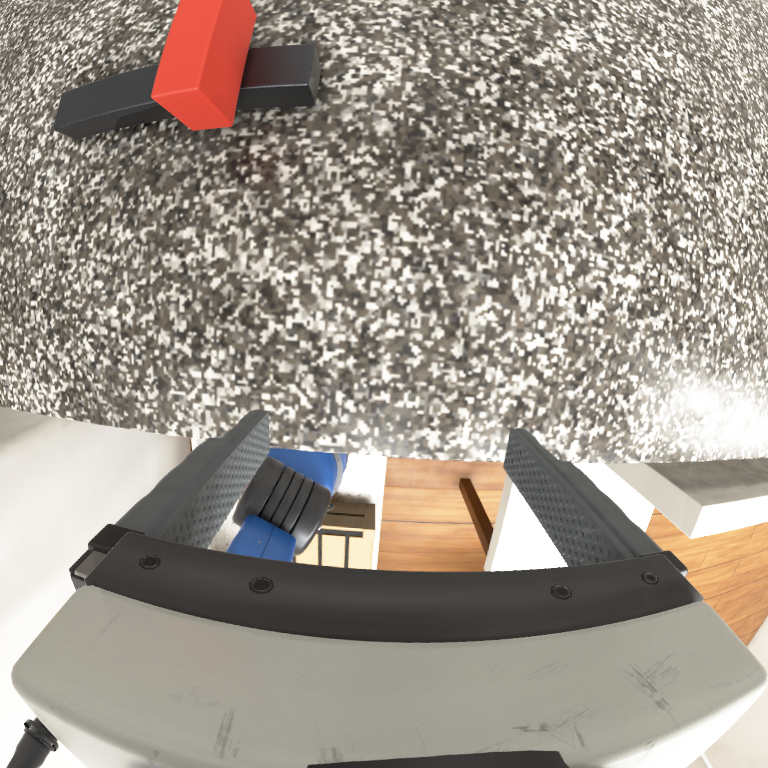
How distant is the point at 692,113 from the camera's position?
0.22m

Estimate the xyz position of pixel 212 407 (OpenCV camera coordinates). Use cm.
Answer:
(-12.9, 1.8, 27.6)

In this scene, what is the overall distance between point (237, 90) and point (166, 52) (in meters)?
0.06

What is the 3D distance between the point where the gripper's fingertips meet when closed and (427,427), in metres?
0.08

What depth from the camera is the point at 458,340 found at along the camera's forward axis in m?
0.27

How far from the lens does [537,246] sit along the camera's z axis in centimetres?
25.3

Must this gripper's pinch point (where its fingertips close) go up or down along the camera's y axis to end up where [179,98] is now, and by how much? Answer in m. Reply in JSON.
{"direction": "up", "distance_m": 0.181}

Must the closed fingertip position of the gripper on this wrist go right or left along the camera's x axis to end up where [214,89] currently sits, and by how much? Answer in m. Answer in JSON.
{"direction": "left", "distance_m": 0.096}

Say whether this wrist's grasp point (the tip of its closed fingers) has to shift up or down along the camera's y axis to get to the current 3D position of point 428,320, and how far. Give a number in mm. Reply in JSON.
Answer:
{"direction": "up", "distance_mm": 74}

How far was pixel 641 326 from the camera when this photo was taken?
0.875ft

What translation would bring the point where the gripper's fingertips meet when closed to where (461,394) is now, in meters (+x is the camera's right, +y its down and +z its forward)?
(0.052, -0.023, 0.071)

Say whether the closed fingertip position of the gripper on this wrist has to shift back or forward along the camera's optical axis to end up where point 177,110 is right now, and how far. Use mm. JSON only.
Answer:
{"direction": "back", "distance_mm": 42}

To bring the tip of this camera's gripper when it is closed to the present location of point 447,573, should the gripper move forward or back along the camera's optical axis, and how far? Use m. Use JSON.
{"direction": "back", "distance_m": 0.133}

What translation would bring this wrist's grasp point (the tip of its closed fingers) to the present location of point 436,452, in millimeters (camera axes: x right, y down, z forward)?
(36, 20, 81)

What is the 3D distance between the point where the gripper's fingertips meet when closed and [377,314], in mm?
96

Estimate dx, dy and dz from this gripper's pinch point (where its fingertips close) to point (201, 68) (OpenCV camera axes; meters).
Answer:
(-0.096, -0.192, -0.065)

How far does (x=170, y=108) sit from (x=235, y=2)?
8.0 cm

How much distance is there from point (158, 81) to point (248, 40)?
8.2cm

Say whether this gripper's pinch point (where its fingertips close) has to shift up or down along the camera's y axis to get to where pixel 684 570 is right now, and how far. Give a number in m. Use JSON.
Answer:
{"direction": "down", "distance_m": 0.022}

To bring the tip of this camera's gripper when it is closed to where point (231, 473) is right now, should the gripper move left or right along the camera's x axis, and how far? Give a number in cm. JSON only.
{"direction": "left", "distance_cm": 6.4}
